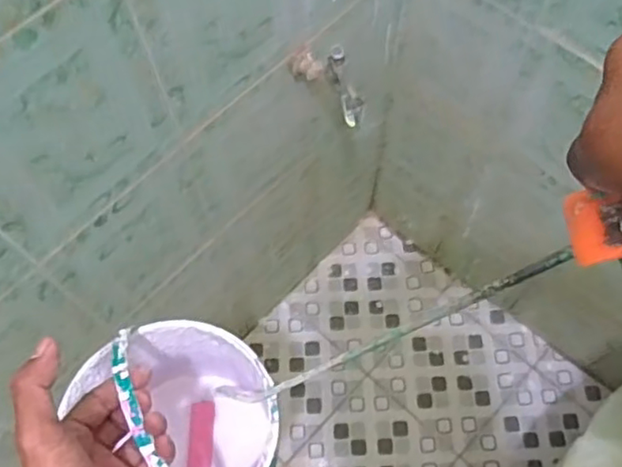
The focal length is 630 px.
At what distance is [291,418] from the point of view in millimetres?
1302

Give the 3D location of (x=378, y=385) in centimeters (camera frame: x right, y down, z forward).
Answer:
(14.7, 32.7, 133.1)

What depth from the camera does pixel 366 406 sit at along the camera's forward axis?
131.9cm

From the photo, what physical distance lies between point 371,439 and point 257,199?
2.013 feet

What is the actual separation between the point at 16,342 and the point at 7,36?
0.40m

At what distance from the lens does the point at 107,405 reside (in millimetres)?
398

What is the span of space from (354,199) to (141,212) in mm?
698

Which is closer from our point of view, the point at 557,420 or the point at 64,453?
the point at 64,453

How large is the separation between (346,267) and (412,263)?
153 mm

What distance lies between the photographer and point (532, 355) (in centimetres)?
134.7

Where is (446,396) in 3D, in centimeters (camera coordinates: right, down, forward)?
(29.1, 34.9, 131.4)

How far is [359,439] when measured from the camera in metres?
1.29

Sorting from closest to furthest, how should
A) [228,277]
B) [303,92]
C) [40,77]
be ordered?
[40,77], [303,92], [228,277]

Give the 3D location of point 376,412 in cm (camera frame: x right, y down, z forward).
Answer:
(14.0, 38.2, 131.3)

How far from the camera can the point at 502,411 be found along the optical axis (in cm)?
129.9

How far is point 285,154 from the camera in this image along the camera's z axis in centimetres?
96.4

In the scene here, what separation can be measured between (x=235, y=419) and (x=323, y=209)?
718 mm

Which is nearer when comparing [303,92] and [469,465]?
[303,92]

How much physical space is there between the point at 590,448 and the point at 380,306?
599 millimetres

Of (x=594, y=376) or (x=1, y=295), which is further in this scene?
(x=594, y=376)

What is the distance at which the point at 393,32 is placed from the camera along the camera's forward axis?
0.96 m

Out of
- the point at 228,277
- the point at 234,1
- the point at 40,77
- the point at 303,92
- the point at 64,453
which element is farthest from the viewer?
the point at 228,277

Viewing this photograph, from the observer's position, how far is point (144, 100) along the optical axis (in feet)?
2.05
